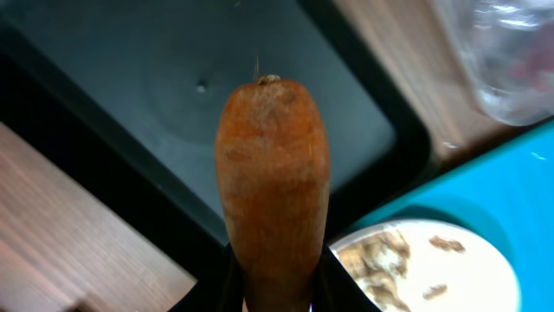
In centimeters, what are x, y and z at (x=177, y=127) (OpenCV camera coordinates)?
(-7.3, -2.1, 20.3)

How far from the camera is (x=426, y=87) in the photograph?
19.3 centimetres

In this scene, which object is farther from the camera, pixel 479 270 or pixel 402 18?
pixel 479 270

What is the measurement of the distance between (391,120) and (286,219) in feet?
0.520

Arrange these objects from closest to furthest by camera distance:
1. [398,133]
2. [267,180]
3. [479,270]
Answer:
[267,180], [398,133], [479,270]

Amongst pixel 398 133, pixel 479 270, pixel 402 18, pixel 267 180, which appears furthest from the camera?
pixel 479 270

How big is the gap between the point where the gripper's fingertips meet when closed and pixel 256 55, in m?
0.135

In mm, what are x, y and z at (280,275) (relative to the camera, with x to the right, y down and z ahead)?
(1, 31, 73)

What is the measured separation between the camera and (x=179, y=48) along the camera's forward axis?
184mm

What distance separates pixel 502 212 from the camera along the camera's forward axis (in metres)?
0.222

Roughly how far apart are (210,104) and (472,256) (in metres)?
0.238

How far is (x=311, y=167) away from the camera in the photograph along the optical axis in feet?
0.221

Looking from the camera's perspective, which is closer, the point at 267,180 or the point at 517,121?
the point at 267,180

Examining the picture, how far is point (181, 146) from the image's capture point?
0.681ft

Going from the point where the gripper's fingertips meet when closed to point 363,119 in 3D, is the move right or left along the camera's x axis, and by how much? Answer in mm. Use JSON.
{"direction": "right", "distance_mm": 62}

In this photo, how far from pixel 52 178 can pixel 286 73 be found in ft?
0.657

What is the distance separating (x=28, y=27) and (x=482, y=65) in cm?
29.7

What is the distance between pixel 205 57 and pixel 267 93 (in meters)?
0.137

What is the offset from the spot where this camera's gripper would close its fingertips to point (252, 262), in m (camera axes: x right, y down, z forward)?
(-0.006, -0.006, -0.022)

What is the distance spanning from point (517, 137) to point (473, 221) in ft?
0.235

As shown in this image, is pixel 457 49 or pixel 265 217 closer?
pixel 265 217

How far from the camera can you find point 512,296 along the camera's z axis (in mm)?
235

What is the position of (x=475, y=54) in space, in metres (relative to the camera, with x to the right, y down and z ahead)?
(0.128, -0.066, 0.180)

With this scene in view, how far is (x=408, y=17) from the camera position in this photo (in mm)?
179

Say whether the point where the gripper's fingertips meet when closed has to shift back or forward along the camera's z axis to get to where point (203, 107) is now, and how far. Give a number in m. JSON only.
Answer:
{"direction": "forward", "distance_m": 0.102}

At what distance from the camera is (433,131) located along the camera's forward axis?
203mm

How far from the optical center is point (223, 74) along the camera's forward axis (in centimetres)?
19.0
